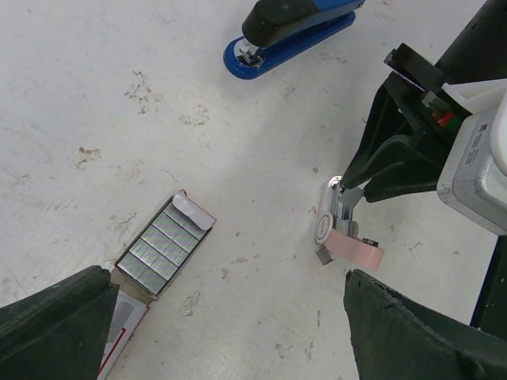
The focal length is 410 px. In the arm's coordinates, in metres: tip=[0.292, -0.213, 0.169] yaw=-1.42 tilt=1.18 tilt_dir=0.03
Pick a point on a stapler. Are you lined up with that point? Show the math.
Stapler: at (292, 21)
Where the gripper would land, going straight down: (169, 309)
Offset right in the image ≈ 0.072 m
Offset up in the image ≈ 0.217 m
Image right, in the arm's axes = (cos(yaw), sin(yaw)) = (cos(-1.42), sin(-1.42)) = (0.150, -0.989)
Image up, in the arm's axes = (-sin(yaw), cos(yaw)) = (0.989, 0.150)
Move = offset right × image right + offset up × image up = 0.072 × (0.150, -0.989) + 0.217 × (0.989, 0.150) = (0.225, -0.039) m
New position = tip + move = (0.292, -0.213) + (0.225, -0.039) = (0.517, -0.252) m
Distance to move = √(0.225² + (-0.039)²) = 0.228 m
Lined up (within 0.02 m)? 0.228 ≥ 0.02, so no
